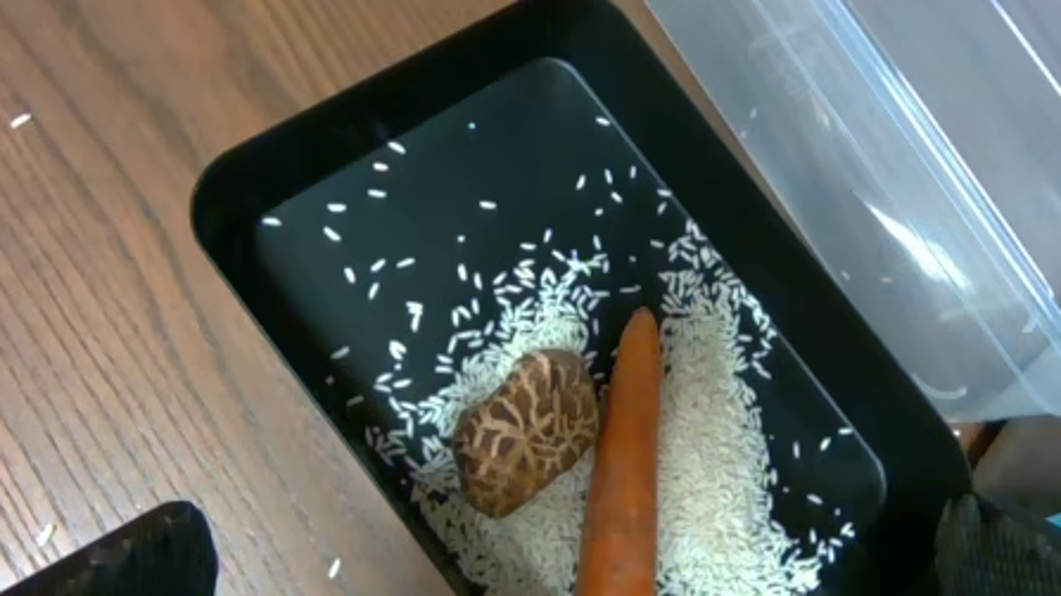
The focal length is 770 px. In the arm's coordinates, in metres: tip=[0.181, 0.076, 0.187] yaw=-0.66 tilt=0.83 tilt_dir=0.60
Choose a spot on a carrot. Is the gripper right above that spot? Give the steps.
Carrot: at (618, 542)
Spot straight below the gripper: (400, 527)
Gap right in the image ≈ 0.073 m
Gap up in the image ≈ -0.004 m
Image right, in the arm's axes = (cos(yaw), sin(yaw)) = (cos(-0.66), sin(-0.66)) = (0.790, -0.613)
Image up, in the arm's axes = (-sin(yaw), cos(yaw)) = (0.613, 0.790)
Move = gap right * image right + gap up * image up = 0.073 * (0.790, -0.613) + (-0.004) * (0.613, 0.790) = (0.055, -0.048) m
Goal = tip + move = (0.181, 0.076) + (0.055, -0.048) = (0.236, 0.028) m
Length of the move = sqrt(0.055^2 + (-0.048)^2) = 0.073 m
Lined up (within 0.02 m)? 0.073 >= 0.02, so no
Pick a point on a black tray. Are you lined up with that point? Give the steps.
Black tray: at (544, 67)
Spot straight below the gripper: (400, 527)
Gap right in the image ≈ 0.048 m
Gap up in the image ≈ 0.196 m
Image right, in the arm's axes = (cos(yaw), sin(yaw)) = (cos(-0.66), sin(-0.66)) = (0.790, -0.613)
Image up, in the arm's axes = (-sin(yaw), cos(yaw)) = (0.613, 0.790)
Move = gap right * image right + gap up * image up = 0.048 * (0.790, -0.613) + 0.196 * (0.613, 0.790) = (0.158, 0.125) m
Goal = tip + move = (0.181, 0.076) + (0.158, 0.125) = (0.339, 0.201) m
Length of the move = sqrt(0.158^2 + 0.125^2) = 0.201 m
Lined up (within 0.02 m)? 0.201 >= 0.02, so no
